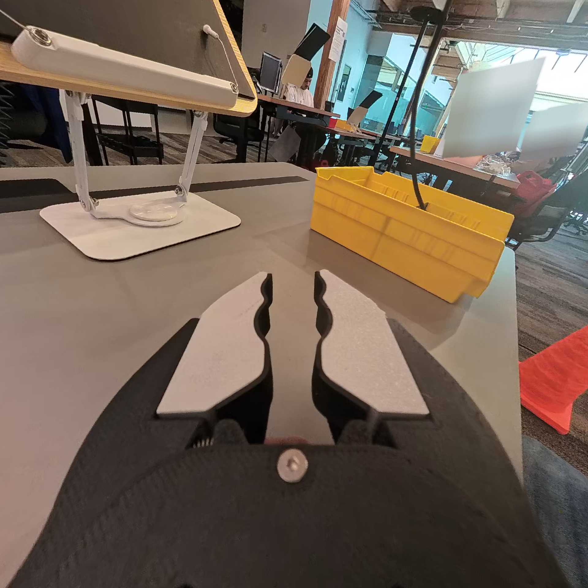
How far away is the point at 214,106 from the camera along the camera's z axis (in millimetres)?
314

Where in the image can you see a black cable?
(413, 143)

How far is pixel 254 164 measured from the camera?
2.539ft

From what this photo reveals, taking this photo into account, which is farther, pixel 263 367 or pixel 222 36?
pixel 222 36

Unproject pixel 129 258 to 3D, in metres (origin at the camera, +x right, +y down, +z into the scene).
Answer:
(-0.191, -0.041, 0.285)

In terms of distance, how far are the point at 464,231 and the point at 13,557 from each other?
1.390 feet

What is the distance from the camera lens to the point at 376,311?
0.096 m

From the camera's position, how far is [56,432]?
0.145 m

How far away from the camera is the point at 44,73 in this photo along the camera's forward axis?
0.196 m

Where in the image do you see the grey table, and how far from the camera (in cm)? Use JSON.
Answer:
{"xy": [95, 318], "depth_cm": 21.2}

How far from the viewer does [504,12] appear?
4546 mm

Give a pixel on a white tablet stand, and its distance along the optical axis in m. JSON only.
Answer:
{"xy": [140, 229], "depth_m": 0.333}

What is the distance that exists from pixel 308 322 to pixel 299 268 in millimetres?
107

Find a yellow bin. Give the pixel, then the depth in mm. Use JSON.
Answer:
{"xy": [397, 238], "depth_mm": 353}

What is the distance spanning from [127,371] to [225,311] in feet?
0.453

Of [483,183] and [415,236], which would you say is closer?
[415,236]

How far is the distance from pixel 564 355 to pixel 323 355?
1.503 meters

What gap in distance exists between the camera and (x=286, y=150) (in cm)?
347.9

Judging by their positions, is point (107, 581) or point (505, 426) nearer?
point (107, 581)

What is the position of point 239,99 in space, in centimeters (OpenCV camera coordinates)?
(-7.8, -27.7, 35.0)

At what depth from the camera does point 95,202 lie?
326 millimetres
